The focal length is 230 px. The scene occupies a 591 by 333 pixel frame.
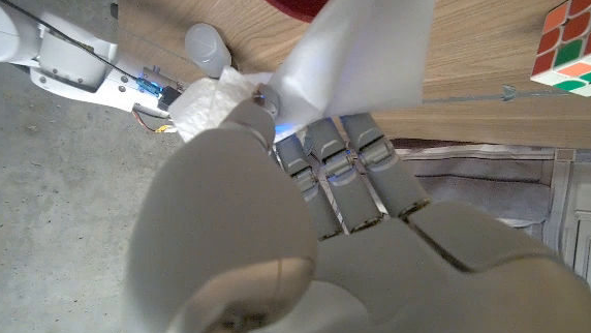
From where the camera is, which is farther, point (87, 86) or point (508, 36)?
point (87, 86)

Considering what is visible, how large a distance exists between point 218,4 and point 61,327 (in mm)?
849

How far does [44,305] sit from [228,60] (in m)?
0.746

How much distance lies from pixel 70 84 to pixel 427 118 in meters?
0.626

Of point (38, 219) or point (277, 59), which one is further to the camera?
point (38, 219)

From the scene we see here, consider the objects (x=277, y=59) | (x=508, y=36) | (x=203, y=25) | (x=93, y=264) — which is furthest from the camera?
(x=93, y=264)

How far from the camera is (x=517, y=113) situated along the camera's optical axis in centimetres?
39.8

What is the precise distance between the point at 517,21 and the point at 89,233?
909 mm

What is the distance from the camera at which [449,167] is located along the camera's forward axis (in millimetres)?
627

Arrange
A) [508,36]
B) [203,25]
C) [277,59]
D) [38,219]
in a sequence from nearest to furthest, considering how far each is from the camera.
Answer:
[508,36], [203,25], [277,59], [38,219]

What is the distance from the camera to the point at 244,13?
321 mm

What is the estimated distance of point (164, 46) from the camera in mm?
498

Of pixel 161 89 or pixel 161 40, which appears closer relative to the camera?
pixel 161 89

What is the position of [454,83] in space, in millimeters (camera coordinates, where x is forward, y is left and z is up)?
(360, -246, 118)

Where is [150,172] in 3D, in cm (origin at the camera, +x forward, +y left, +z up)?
(67.6, 42.5, -1.7)

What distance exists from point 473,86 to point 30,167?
2.958 ft

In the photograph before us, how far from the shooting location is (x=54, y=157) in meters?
0.550

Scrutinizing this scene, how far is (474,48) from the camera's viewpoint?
27.6 centimetres

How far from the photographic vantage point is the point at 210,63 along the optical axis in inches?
14.89

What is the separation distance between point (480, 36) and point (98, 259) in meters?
0.922

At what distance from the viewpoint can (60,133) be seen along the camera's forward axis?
550mm

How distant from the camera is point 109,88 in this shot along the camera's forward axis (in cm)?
30.3

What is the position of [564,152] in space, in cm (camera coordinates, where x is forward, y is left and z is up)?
(47.9, -56.3, 2.6)
